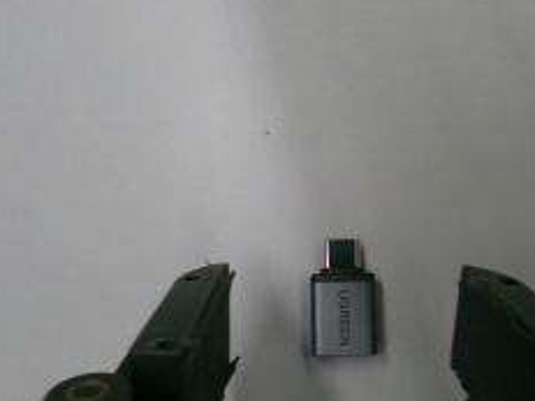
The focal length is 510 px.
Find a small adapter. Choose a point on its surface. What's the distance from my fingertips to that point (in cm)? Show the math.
Where the fingertips would meet: at (333, 293), depth: about 11.2 cm
Small adapter: at (343, 283), depth: about 11.2 cm
Forward = object depth - fingertip depth = 11.2 - 11.2 = 0.0 cm
Right of the fingertips: about 0.2 cm
Down from the fingertips: about -0.2 cm
Straight-line distance = sqrt(forward^2 + right^2 + down^2) = sqrt(0.0^2 + 0.2^2 + (-0.2)^2) = 0.3 cm
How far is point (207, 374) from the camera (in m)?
0.076
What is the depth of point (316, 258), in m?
0.120
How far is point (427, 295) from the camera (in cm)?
11.7
